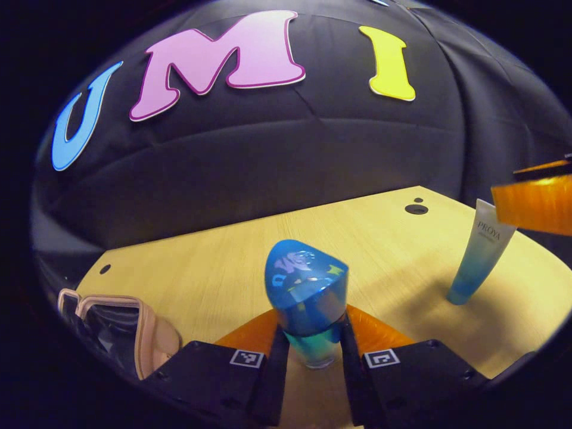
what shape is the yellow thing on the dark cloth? a capital letter i
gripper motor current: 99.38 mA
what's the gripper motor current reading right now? 99.38 mA
Which is farther from the spot the photo was taken from, the light wooden table at (x=220, y=261) or the blue bottle at (x=308, y=292)? The light wooden table
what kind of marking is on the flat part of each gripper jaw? a black and white square marker
From the camera's viewpoint, is pixel (x=367, y=203) closer in than pixel (x=214, y=302)? Nope
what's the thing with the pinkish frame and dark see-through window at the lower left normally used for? it looks like a pouch or case, normally used for holding small items.
I'm trying to figure out if pixel (x=367, y=227) or pixel (x=335, y=211) is closer to the camera. Which? Pixel (x=367, y=227)
